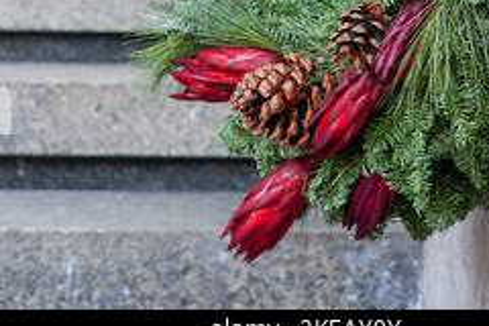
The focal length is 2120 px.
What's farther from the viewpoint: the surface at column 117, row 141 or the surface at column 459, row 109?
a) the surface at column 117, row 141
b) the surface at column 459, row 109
a

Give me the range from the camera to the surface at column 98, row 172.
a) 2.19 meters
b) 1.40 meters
a

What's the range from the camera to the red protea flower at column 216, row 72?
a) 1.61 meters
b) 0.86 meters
a

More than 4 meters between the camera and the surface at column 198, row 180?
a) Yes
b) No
b

